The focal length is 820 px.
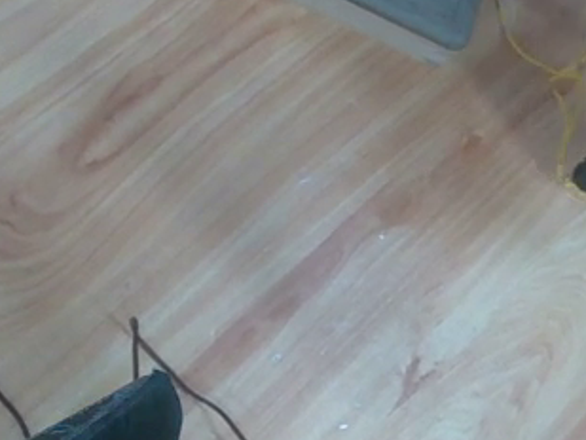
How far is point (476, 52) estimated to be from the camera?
1.253 ft

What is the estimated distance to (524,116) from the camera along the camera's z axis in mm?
383

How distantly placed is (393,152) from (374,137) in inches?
0.42

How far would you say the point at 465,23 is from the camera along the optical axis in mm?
355

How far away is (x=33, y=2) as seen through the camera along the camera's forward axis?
13.27 inches

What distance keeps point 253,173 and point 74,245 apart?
0.246 feet

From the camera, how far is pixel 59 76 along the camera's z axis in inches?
13.19

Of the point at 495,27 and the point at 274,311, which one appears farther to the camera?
the point at 495,27

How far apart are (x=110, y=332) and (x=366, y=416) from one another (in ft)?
0.356

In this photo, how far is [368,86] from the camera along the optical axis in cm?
36.6

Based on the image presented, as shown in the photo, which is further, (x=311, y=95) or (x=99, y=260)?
(x=311, y=95)

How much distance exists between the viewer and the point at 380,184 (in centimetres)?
36.0

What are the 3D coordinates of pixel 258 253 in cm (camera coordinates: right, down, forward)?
(-1.3, 1.4, 34.2)

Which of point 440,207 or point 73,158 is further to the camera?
point 440,207

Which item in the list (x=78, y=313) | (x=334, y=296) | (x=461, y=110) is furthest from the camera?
(x=461, y=110)

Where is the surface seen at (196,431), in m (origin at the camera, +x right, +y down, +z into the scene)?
(-0.037, 0.083, 0.324)

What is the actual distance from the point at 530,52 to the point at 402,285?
0.132 m

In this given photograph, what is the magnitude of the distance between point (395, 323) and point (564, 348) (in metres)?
0.086

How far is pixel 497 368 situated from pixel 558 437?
4.5 cm

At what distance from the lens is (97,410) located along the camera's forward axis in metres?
0.124

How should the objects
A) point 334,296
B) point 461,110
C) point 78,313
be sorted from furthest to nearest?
point 461,110 > point 334,296 > point 78,313

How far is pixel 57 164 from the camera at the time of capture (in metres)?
0.329

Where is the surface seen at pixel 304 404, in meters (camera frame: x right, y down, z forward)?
(0.005, 0.076, 0.336)
